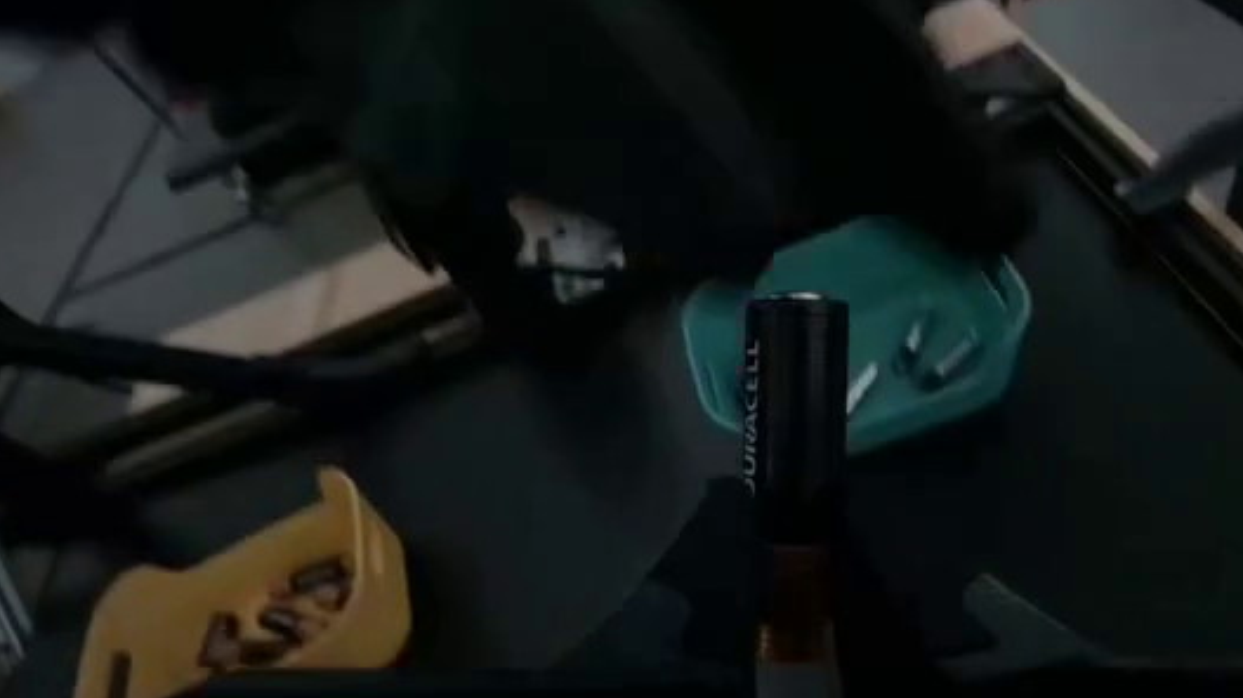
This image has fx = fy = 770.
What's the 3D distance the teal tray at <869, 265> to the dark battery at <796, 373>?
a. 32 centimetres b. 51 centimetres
a
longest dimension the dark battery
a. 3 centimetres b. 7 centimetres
a
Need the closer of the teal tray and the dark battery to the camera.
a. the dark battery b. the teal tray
a
